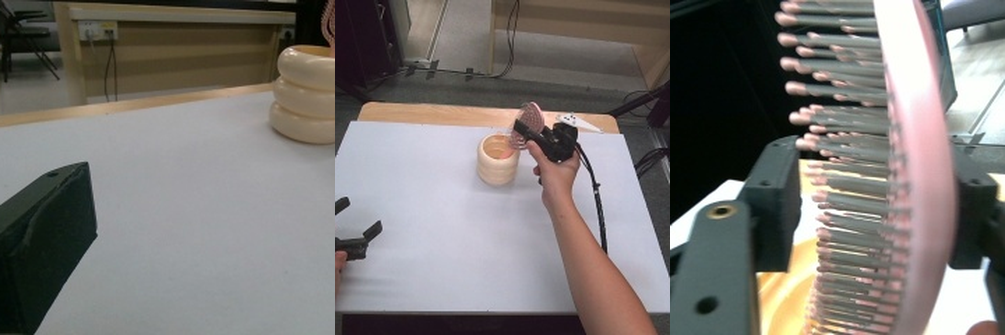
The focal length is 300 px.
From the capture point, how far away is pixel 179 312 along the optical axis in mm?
165

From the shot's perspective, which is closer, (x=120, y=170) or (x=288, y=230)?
(x=288, y=230)

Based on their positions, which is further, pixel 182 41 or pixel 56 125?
pixel 182 41

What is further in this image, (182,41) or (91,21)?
(182,41)

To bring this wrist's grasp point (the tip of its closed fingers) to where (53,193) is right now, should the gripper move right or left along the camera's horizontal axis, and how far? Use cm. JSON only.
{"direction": "left", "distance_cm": 5.3}

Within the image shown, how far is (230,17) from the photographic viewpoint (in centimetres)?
155.0

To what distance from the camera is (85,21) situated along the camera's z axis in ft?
4.617

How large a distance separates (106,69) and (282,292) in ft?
4.993

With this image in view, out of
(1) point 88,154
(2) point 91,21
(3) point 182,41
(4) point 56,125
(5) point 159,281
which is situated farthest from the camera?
(3) point 182,41

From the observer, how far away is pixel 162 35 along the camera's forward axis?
1.564 meters

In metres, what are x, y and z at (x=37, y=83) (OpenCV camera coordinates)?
(-1.220, -0.802, 3.049)

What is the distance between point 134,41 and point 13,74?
2.269 meters

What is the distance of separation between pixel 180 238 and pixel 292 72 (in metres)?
0.227

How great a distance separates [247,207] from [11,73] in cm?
363.3

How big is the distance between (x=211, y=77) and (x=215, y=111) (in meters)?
1.439

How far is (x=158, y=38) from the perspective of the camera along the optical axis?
5.131 feet

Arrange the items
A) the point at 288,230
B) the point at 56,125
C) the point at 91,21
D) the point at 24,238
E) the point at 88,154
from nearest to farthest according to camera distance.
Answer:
the point at 24,238 → the point at 288,230 → the point at 88,154 → the point at 56,125 → the point at 91,21

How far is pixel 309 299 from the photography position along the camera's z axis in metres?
0.166

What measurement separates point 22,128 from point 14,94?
2687 millimetres

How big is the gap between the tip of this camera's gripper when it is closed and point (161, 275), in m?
0.101

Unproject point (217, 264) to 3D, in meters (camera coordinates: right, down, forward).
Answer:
(0.032, 0.063, 0.192)

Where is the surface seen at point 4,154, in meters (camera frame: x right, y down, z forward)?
(-0.157, -0.013, 0.319)

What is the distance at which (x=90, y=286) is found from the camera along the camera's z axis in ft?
0.593

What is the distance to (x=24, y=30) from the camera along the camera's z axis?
312.6cm

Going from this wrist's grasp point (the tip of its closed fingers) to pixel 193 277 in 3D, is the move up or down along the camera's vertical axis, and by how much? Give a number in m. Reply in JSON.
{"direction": "down", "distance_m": 0.061}

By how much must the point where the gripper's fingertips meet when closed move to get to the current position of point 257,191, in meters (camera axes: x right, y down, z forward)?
(0.054, 0.015, 0.151)

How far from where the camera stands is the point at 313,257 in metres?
0.194
